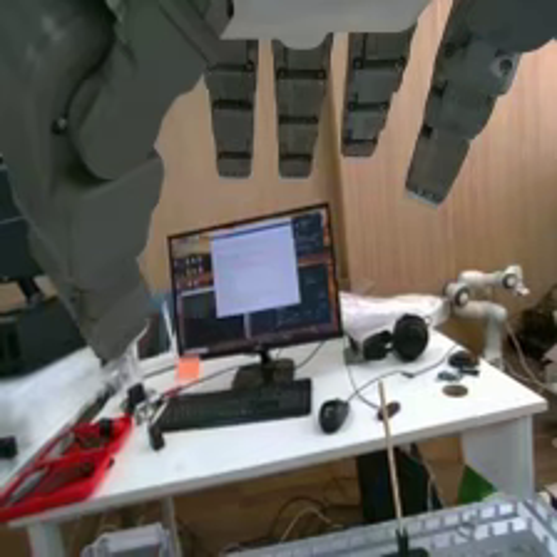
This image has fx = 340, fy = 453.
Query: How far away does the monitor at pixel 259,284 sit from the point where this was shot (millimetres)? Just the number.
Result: 1097
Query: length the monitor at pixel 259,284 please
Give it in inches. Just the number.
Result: 20.8
